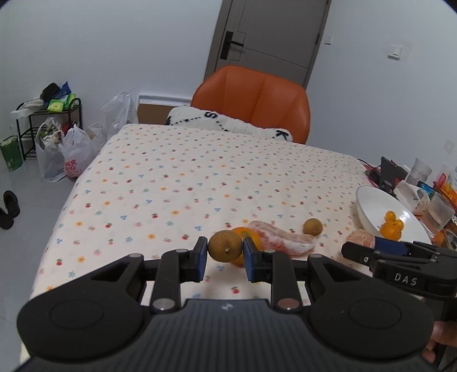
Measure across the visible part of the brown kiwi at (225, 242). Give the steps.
Actual size ≈ 2.3 cm
Endpoints: (225, 230), (225, 262)
Size in the image = 262 − 230 = 32 px
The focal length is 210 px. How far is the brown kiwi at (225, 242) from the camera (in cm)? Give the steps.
Distance from the camera = focal length × actual size / size in the image = 210 × 2.3 / 32 = 15.1 cm
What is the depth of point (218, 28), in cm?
123.1
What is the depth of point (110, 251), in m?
0.184
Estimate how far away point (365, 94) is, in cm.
102.2
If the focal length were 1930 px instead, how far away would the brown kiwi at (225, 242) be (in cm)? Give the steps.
Distance from the camera = focal length × actual size / size in the image = 1930 × 2.3 / 32 = 138.7 cm
